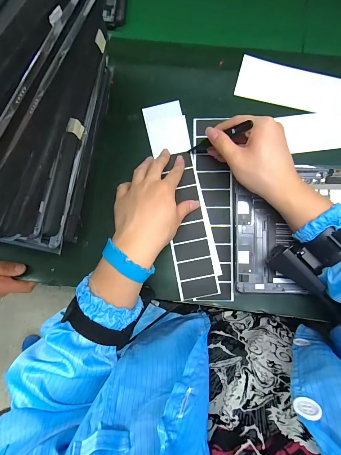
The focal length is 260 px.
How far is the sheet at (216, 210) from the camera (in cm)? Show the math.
Edge pixels: (213, 118), (214, 302)
Actual size: about 26.8 cm
Apparent size = sqrt((214 - 213)^2 + (302 - 118)^2) = 184 px
Depth = focal length * actual size / apparent size = 260 * 26.8 / 184 = 37.9 cm
